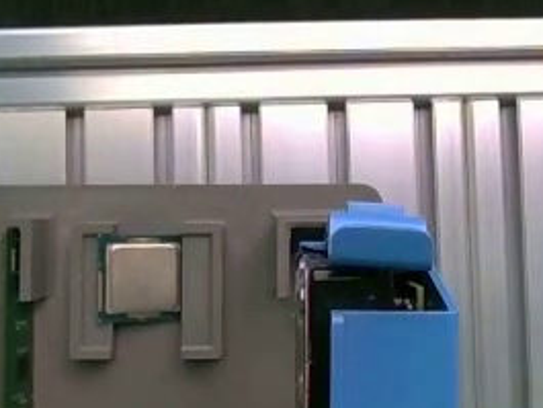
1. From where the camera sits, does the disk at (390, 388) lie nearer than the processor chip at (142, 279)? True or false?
True
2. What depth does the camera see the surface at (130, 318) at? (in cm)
Approximately 35.4 cm.
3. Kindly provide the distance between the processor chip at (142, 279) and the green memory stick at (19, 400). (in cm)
Around 7.1 cm, point to point.
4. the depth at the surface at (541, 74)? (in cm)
37.0 cm.
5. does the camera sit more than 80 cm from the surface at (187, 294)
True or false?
False
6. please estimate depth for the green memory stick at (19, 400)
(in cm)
Maybe 34.5 cm.
